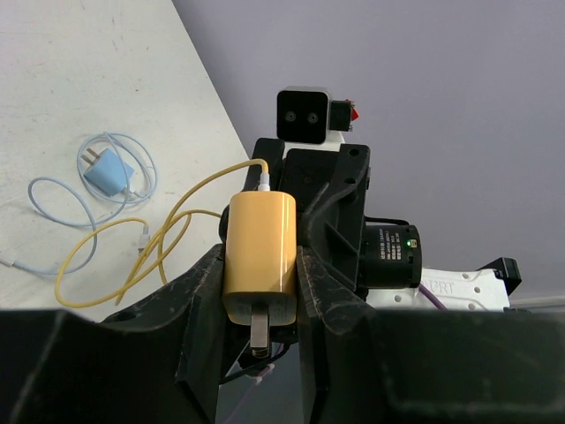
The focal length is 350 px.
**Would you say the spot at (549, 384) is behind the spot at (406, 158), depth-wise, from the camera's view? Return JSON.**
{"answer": false}

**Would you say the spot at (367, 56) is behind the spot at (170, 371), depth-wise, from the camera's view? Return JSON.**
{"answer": true}

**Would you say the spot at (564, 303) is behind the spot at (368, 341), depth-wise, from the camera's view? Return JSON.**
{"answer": true}

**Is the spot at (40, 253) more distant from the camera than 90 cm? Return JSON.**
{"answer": false}

